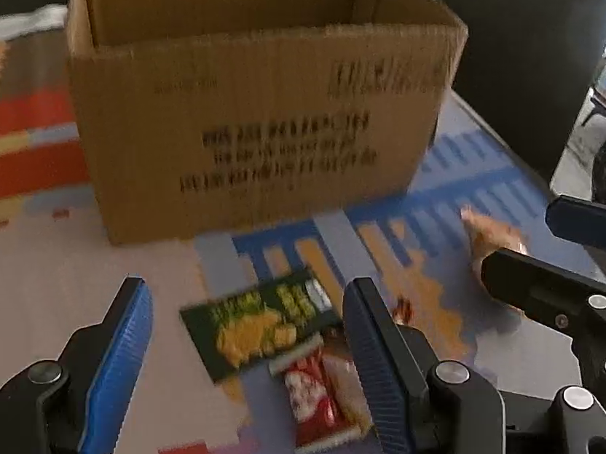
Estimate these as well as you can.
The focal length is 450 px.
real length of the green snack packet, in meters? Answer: Approximately 0.084 m.
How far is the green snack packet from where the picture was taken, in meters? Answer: Approximately 0.248 m.
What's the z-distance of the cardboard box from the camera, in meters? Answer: Approximately 0.230 m.
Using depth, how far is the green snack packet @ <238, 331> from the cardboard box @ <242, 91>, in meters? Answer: Approximately 0.135 m.
